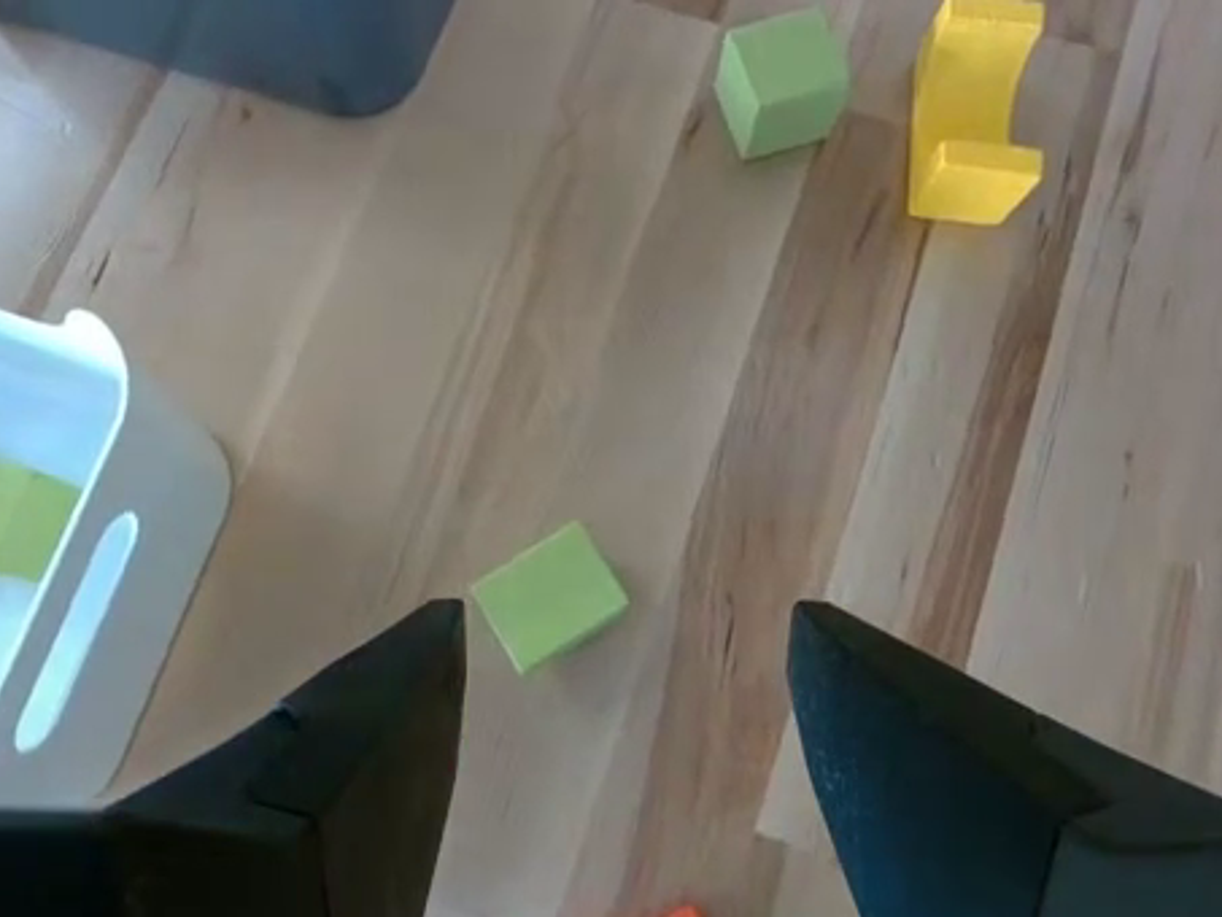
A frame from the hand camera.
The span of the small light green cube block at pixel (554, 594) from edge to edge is 3.6 cm.
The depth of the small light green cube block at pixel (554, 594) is 24.6 cm.
